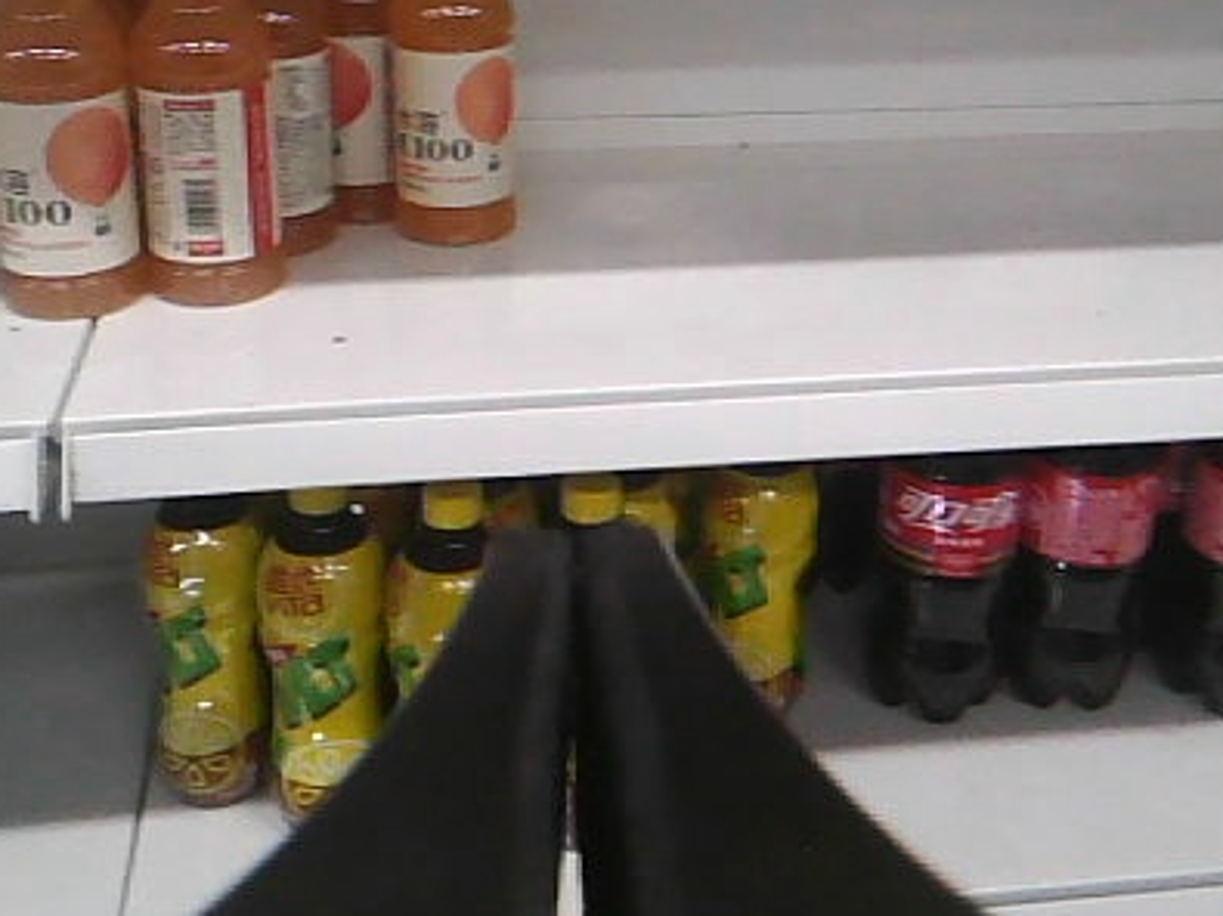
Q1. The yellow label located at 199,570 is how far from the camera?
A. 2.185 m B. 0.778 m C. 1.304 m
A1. B. 0.778 m

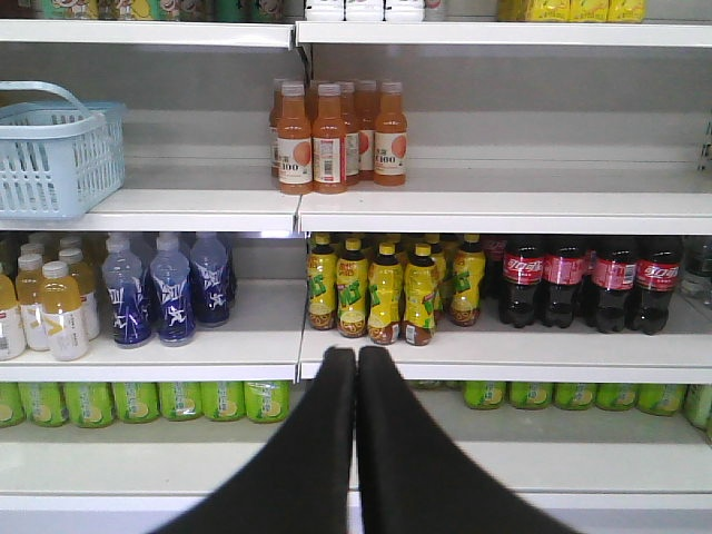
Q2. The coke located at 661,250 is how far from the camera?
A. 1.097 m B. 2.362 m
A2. A. 1.097 m

